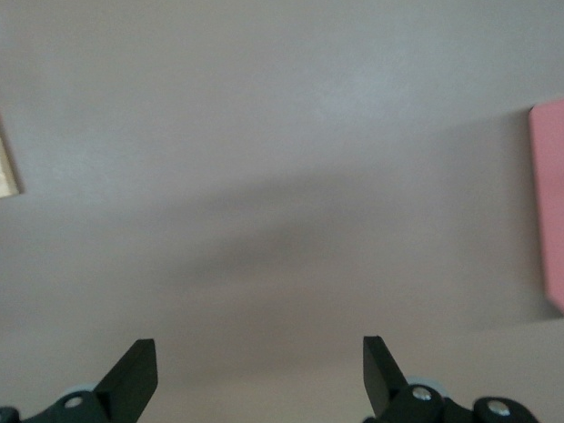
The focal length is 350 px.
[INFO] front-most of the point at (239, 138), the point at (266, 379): The point at (239, 138)
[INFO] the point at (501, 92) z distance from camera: 50 centimetres
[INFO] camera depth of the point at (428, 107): 51 centimetres
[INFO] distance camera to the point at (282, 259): 59 centimetres
